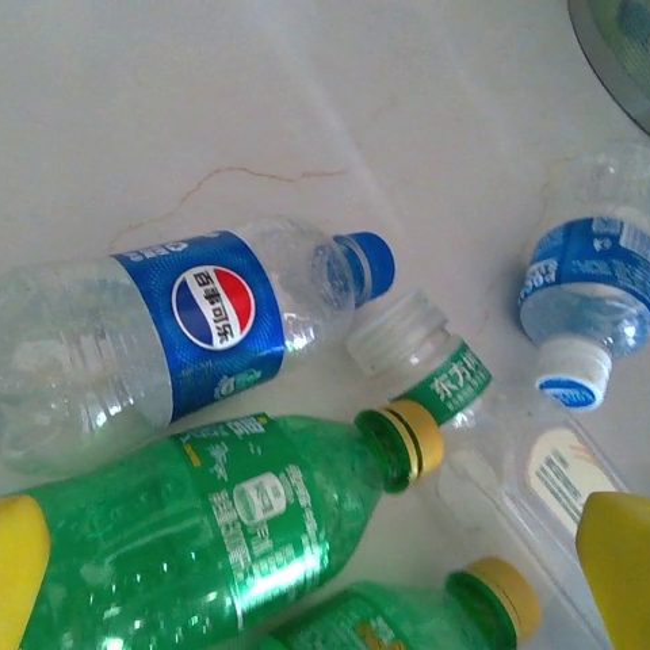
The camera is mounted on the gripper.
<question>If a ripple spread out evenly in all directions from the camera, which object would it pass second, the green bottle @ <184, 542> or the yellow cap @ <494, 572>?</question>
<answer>the yellow cap</answer>
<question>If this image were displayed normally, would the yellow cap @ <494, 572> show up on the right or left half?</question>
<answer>right</answer>
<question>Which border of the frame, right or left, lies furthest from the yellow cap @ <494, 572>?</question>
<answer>left</answer>
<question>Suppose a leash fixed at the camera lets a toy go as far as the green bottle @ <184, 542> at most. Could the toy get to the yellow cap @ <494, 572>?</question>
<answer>no</answer>
